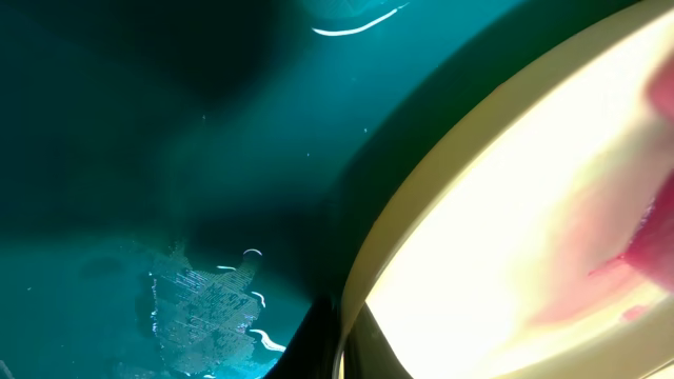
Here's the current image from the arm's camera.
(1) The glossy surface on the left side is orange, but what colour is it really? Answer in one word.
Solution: Teal
(2) Along the viewing direction, how far away is the point at (x=655, y=246)? Measure in centimetres.
Solution: approx. 12.4 cm
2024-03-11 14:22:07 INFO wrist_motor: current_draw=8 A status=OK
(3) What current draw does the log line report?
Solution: 8 A
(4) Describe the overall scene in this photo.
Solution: A close-up view shows a pale, curved rim with a brightly lit interior and pinkish-red patches on the right. To the left is a dark teal, glossy surface with wet-looking patches and shiny highlights. Dark gripper tips are at the bottom edge.
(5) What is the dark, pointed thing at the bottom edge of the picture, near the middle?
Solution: It looks like the tips of the gripper.
